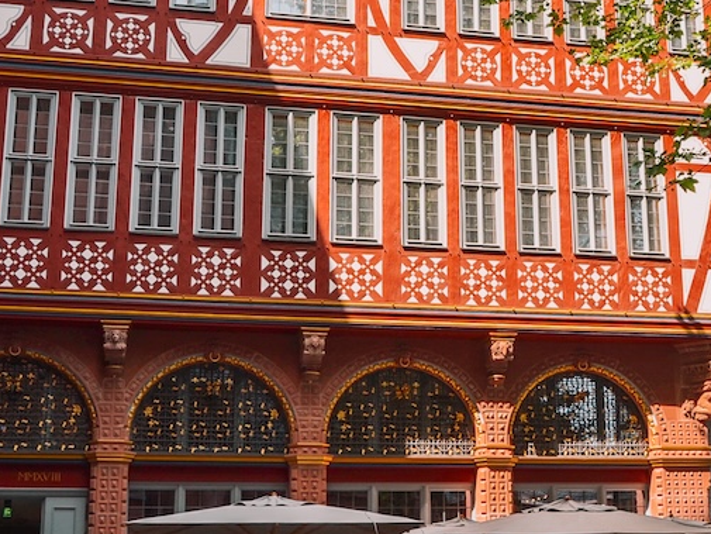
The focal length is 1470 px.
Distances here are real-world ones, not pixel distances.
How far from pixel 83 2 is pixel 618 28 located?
971cm

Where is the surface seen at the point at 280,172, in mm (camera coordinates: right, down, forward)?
(-1123, -1443, 22651)

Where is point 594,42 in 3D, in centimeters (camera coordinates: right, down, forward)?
(270, -253, 1640)

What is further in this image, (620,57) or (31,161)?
(31,161)

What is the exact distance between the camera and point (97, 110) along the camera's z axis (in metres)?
22.5

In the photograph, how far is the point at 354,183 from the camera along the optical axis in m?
23.0

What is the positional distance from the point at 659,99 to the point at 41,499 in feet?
37.9

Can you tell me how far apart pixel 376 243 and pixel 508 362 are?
9.29ft

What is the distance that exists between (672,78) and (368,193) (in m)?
5.73

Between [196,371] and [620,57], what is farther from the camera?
[196,371]

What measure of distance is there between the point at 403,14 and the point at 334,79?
1.73 meters

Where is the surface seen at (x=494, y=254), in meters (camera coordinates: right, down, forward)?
(2.20, -0.20, 23.13)

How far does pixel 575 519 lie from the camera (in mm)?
16861

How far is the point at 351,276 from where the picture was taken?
2252 centimetres

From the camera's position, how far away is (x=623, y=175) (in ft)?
78.0

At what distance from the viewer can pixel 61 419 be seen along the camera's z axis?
22096mm

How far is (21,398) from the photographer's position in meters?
22.1

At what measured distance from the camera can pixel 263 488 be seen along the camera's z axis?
73.6 feet

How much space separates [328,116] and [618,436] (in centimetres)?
696

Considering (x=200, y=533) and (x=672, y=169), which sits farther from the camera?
(x=672, y=169)

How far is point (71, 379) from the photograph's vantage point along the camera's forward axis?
2207cm
